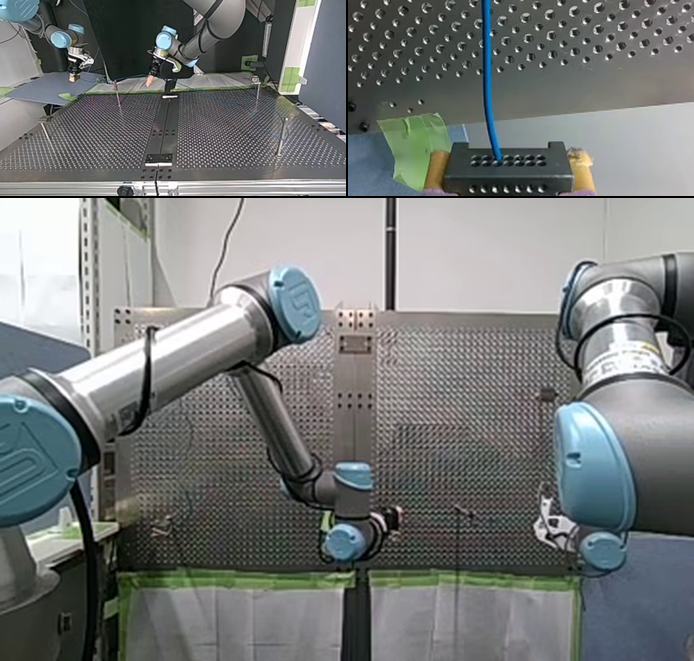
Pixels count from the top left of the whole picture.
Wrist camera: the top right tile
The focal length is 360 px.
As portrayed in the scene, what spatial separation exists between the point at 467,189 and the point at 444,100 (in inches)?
10.33

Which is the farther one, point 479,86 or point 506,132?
point 506,132

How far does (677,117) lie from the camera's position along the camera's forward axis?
0.402m

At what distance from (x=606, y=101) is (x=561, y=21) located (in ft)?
0.334

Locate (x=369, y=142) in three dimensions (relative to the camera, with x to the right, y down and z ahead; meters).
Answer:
(-0.182, 0.053, 0.424)

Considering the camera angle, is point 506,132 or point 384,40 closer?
point 384,40

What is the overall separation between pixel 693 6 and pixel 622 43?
0.061 meters

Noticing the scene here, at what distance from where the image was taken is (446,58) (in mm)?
329

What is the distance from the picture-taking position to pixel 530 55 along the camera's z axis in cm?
33.4

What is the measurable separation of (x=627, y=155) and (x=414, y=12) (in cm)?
29.8

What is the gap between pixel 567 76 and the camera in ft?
1.131

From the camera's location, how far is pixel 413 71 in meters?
0.337

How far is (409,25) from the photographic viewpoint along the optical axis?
1.001 ft

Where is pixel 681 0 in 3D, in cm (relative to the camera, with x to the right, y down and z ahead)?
(12.8, -7.8, 29.6)

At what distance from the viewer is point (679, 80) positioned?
0.349m

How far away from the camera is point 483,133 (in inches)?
15.88

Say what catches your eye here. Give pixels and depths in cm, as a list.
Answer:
- black connector block (508, 175): 10.8 cm

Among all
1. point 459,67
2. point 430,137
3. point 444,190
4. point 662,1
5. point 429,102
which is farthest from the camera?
point 430,137
